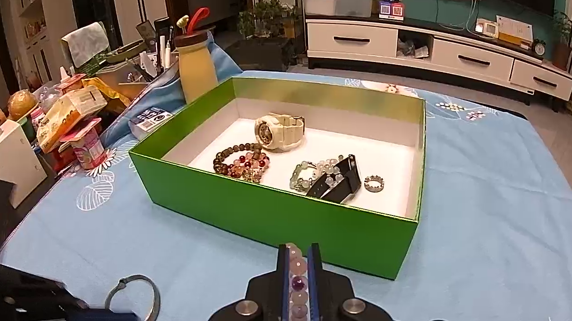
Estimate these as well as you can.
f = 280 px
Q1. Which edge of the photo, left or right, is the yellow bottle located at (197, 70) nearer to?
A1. Left.

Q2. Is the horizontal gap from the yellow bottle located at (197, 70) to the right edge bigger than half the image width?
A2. Yes.

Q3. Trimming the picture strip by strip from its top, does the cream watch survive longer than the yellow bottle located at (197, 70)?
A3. Yes.

